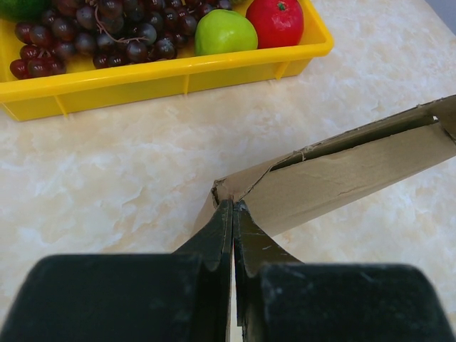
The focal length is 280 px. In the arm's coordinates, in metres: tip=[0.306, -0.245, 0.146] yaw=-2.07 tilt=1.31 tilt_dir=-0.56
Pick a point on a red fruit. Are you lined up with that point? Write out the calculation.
Red fruit: at (278, 19)
Spot straight below the gripper: (200, 247)
Offset right in the image ≈ 0.065 m
Offset up in the image ≈ 0.248 m
Image right, in the arm's axes = (cos(yaw), sin(yaw)) = (cos(-2.07), sin(-2.07)) = (-0.479, -0.878)
Image up, in the arm's axes = (-sin(yaw), cos(yaw)) = (0.878, -0.479)
Move = offset right × image right + offset up × image up = 0.065 × (-0.479, -0.878) + 0.248 × (0.878, -0.479) = (0.187, -0.176) m
Target = tip + move = (0.306, -0.245) + (0.187, -0.176) = (0.493, -0.421) m
Length of the move = √(0.187² + (-0.176)²) = 0.257 m
Lined up (within 0.02 m)? 0.257 ≥ 0.02, so no
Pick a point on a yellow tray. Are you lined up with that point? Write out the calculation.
Yellow tray: at (86, 88)
Spot straight below the gripper: (200, 247)
Offset right in the image ≈ -0.116 m
Offset up in the image ≈ 0.121 m
Image right, in the arm's axes = (cos(yaw), sin(yaw)) = (cos(-2.07), sin(-2.07)) = (-0.479, -0.878)
Image up, in the arm's axes = (-sin(yaw), cos(yaw)) = (0.878, -0.479)
Move = offset right × image right + offset up × image up = -0.116 × (-0.479, -0.878) + 0.121 × (0.878, -0.479) = (0.162, 0.044) m
Target = tip + move = (0.306, -0.245) + (0.162, 0.044) = (0.468, -0.201) m
Length of the move = √(0.162² + 0.044²) = 0.168 m
Lined up (within 0.02 m)? 0.168 ≥ 0.02, so no
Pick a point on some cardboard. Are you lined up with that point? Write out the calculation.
Cardboard: at (303, 184)
Spot straight below the gripper: (200, 247)
Offset right in the image ≈ 0.043 m
Offset up in the image ≈ 0.018 m
Image right, in the arm's axes = (cos(yaw), sin(yaw)) = (cos(-2.07), sin(-2.07)) = (-0.479, -0.878)
Image up, in the arm's axes = (-sin(yaw), cos(yaw)) = (0.878, -0.479)
Move = offset right × image right + offset up × image up = 0.043 × (-0.479, -0.878) + 0.018 × (0.878, -0.479) = (-0.005, -0.046) m
Target = tip + move = (0.306, -0.245) + (-0.005, -0.046) = (0.301, -0.291) m
Length of the move = √((-0.005)² + (-0.046)²) = 0.046 m
Lined up (within 0.02 m)? 0.046 ≥ 0.02, so no
